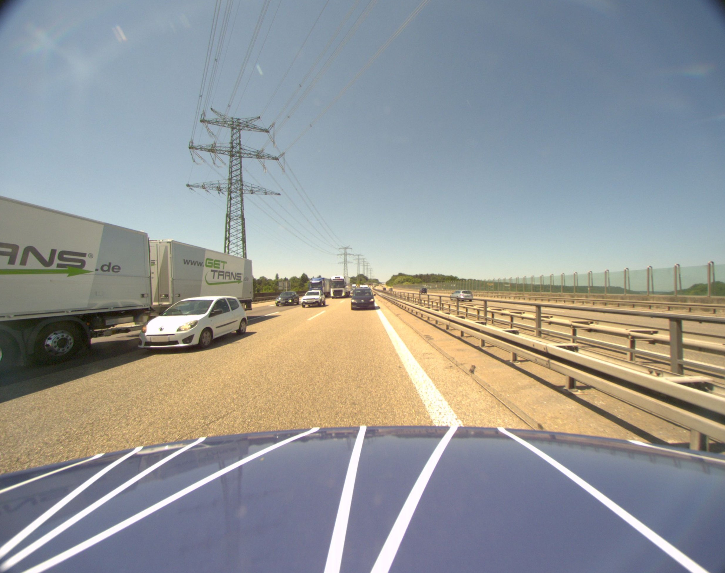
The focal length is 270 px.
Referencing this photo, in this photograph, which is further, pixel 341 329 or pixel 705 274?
pixel 705 274

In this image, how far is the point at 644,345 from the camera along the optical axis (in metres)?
4.78

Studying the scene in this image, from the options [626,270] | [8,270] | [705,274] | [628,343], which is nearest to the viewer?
[628,343]

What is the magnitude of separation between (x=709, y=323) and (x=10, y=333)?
2756cm

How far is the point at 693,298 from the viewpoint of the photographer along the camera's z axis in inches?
779

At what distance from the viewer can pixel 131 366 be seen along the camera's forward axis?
21.3 feet

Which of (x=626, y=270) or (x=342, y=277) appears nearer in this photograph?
(x=626, y=270)

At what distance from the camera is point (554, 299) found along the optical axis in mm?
32424

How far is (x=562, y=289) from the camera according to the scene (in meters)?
32.8

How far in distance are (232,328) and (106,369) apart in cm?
332

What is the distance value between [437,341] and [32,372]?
10.1 metres

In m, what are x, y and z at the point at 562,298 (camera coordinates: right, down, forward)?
(24.49, 1.45, 32.73)

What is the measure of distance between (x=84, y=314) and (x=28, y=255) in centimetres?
172

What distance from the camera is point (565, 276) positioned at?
3279 cm

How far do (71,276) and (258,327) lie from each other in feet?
22.7

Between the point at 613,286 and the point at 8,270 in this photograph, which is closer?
the point at 8,270

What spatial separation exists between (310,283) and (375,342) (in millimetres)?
43051

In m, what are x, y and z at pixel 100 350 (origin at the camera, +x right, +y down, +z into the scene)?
(-8.37, 2.03, 8.56)

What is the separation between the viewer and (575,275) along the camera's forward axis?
3089 cm

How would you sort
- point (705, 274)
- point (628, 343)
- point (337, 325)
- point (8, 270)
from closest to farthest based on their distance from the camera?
point (628, 343) < point (8, 270) < point (337, 325) < point (705, 274)

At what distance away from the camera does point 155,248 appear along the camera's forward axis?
9.97 metres

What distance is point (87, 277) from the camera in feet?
23.1

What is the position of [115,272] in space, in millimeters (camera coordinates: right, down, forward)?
(-7090, -398, 7723)
